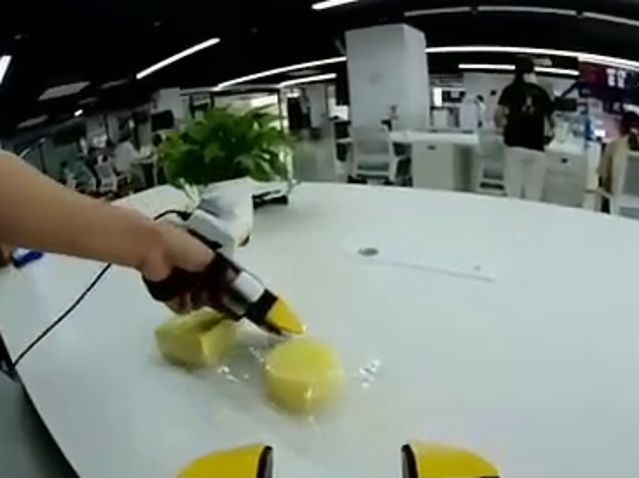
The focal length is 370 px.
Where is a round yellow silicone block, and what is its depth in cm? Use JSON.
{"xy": [304, 365], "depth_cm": 35.3}
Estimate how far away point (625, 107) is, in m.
2.172
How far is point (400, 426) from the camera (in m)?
0.319
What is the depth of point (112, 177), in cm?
483.2
